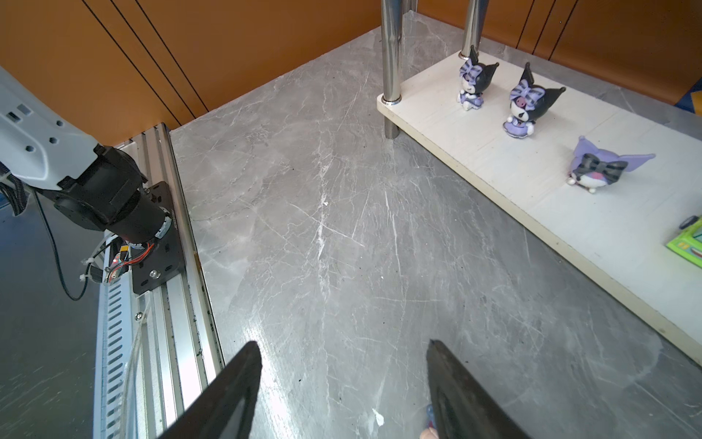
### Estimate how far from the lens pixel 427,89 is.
37.6 cm

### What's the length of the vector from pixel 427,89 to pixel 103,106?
64.8 cm

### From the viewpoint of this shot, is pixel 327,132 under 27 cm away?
no

